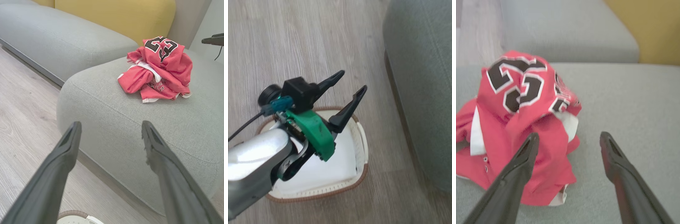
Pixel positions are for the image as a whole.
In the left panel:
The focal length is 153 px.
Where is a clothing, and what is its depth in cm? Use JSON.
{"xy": [158, 69], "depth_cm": 43.1}
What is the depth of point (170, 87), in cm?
43.7
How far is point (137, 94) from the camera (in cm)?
45.0
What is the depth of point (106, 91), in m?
0.459
